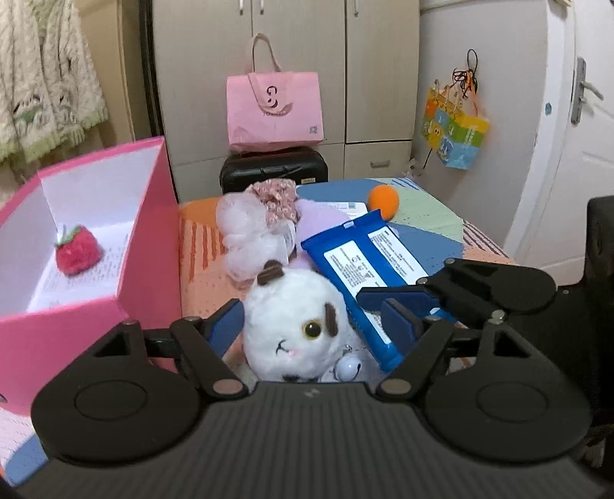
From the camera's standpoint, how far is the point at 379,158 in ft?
3.97

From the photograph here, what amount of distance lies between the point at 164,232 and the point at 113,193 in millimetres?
165

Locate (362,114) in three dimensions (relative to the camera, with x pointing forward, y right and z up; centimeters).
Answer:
(107.8, 21.3, 49.5)

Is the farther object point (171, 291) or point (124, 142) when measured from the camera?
point (124, 142)

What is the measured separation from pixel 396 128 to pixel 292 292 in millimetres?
1189

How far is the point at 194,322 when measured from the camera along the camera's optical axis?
0.10 m

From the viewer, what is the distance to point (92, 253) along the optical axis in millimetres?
253

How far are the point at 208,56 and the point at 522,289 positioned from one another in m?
1.04

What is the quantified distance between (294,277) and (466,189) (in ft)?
3.19

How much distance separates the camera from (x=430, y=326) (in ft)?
0.31

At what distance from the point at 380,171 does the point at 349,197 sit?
91.7 centimetres

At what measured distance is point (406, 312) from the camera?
0.12 metres

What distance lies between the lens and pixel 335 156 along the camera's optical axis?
1149mm

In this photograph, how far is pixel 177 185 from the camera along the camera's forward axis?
1.02 m

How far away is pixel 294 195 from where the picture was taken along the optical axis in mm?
314

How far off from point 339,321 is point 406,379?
89mm

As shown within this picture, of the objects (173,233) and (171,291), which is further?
(173,233)

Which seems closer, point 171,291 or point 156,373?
point 156,373

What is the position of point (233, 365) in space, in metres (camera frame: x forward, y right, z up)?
(0.184, -0.054, -0.091)

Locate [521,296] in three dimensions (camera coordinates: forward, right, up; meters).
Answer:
(0.121, 0.114, -0.032)

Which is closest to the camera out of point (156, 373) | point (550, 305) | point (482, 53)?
point (156, 373)

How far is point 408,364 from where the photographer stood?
0.225ft

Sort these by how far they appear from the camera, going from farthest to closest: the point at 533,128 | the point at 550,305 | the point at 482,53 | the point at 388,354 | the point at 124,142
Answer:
the point at 124,142
the point at 482,53
the point at 533,128
the point at 388,354
the point at 550,305
